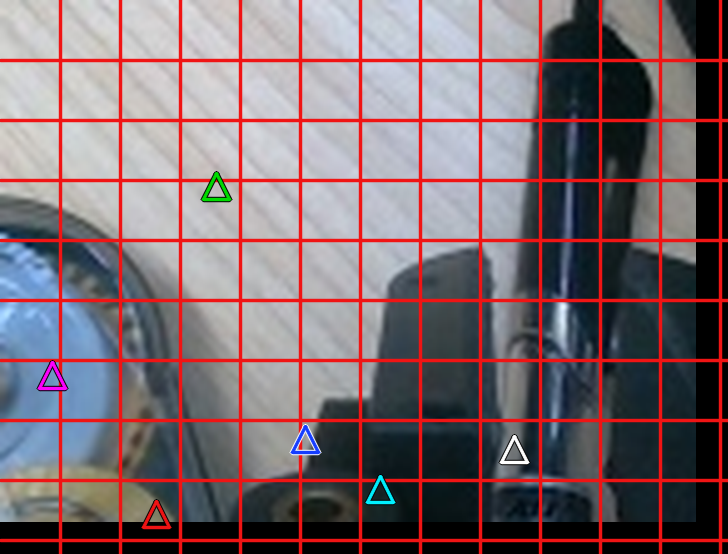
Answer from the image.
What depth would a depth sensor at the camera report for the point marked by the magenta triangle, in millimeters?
The camera sees the point marked by the magenta triangle at a depth of 123 millimeters.

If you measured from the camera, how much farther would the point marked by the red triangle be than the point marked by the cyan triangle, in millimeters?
From the camera, the point marked by the red triangle is more distant than the point marked by the cyan triangle by 41 millimeters.

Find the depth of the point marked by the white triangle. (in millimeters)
Measured from the camera, the point marked by the white triangle is 99 millimeters away.

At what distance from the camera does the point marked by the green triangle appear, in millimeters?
The picture puts the point marked by the green triangle at a depth of 151 millimeters.

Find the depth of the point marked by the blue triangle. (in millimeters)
The depth of the point marked by the blue triangle is 133 millimeters.

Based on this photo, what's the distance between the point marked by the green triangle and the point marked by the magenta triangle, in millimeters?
The distance separating the point marked by the green triangle and the point marked by the magenta triangle is roughly 39 millimeters.

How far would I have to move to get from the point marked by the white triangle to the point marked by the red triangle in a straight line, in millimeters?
Measured point to point, the point marked by the white triangle and the point marked by the red triangle are 41 millimeters apart.

